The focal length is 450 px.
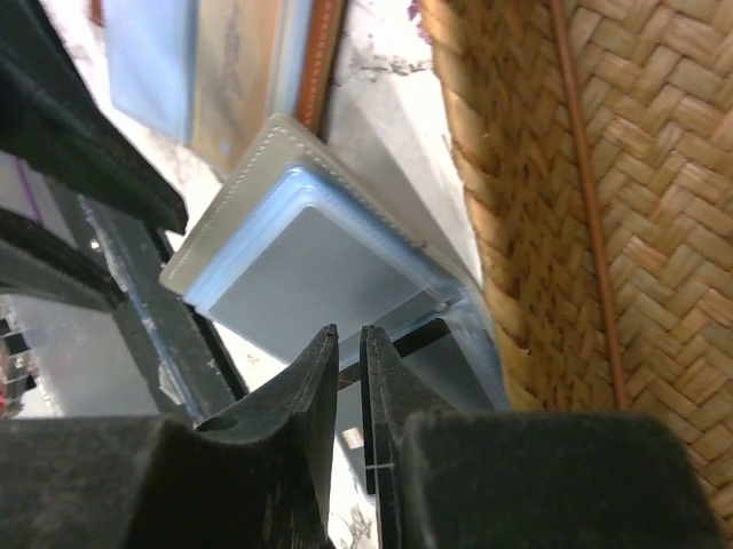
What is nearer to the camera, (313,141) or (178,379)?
(313,141)

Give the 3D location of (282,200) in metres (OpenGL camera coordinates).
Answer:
(-0.027, 0.024, -0.139)

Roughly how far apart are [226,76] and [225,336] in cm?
14.8

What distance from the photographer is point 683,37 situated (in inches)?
3.80

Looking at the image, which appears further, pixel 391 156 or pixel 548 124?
pixel 391 156

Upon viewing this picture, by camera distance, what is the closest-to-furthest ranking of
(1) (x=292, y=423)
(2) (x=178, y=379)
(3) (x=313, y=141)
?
(1) (x=292, y=423)
(3) (x=313, y=141)
(2) (x=178, y=379)

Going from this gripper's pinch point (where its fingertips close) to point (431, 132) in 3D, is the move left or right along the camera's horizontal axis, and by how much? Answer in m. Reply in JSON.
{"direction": "right", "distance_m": 0.025}

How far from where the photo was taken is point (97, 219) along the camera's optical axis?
348mm

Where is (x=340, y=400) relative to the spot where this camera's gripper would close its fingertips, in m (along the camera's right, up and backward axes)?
(-0.007, -0.032, -0.039)

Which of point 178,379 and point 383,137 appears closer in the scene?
point 383,137

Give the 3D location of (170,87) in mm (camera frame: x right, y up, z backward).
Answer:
(-96, 91, -213)

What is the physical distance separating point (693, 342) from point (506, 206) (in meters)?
0.07

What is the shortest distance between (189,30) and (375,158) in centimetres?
10.7

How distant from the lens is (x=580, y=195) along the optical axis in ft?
0.38

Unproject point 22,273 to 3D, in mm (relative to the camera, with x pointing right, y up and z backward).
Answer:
(-93, 1, -119)

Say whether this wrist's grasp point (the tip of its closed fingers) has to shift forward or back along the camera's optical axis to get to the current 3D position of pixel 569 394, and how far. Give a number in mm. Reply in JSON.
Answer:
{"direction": "back", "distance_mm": 44}

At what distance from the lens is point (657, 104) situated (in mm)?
103

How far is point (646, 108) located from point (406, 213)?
7.7cm

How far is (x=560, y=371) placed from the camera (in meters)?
0.10

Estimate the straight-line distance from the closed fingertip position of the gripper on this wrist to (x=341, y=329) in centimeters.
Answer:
2.0

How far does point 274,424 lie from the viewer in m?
0.07

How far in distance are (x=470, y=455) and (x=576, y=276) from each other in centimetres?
9.8

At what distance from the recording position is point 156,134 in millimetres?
257

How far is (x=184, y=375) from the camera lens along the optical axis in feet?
1.07

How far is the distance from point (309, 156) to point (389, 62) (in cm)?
4.5

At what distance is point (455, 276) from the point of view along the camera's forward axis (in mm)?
144

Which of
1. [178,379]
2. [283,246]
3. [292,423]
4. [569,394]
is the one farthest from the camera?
[178,379]
